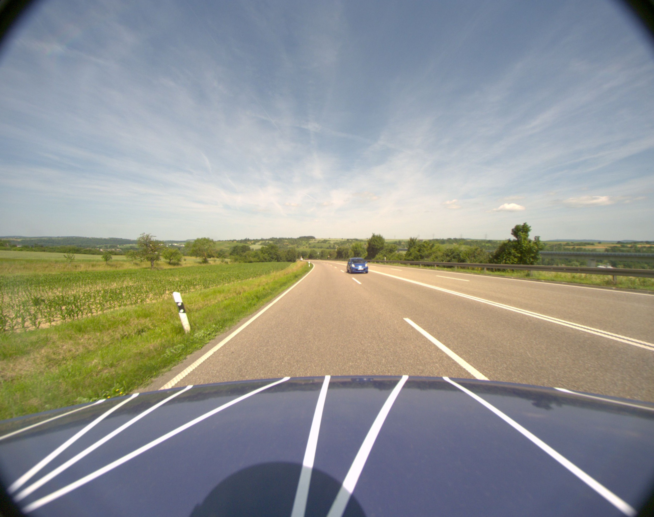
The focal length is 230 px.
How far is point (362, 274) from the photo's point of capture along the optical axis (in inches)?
850

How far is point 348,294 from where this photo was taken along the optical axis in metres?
10.5

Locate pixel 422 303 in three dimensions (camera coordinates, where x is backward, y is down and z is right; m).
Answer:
(-8.02, 1.46, 3.28)

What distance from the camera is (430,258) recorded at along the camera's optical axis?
32.3 metres

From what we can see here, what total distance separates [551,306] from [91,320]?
14.6 metres

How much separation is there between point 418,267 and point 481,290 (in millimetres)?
19352

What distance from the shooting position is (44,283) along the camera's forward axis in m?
17.0

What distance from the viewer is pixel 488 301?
26.4 feet

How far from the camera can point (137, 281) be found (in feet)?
66.6

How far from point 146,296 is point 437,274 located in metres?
21.0

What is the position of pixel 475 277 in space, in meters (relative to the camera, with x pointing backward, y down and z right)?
(-17.38, 1.20, 11.13)

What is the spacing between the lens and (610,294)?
9.20 meters

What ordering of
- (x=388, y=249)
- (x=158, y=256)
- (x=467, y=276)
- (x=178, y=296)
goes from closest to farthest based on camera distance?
(x=178, y=296)
(x=467, y=276)
(x=158, y=256)
(x=388, y=249)

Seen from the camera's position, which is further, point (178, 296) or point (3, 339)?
point (178, 296)

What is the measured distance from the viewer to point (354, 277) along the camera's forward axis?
1878 cm

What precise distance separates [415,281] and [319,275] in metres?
10.4

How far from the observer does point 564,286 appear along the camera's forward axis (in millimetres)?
11342

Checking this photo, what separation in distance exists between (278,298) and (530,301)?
31.1 ft

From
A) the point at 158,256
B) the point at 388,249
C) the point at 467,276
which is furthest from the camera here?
the point at 388,249

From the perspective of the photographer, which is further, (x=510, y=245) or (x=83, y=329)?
(x=510, y=245)

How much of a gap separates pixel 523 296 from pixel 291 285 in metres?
11.1

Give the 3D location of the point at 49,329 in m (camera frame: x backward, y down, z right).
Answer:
(-7.27, 2.16, -8.82)

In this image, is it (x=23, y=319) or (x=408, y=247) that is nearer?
(x=23, y=319)
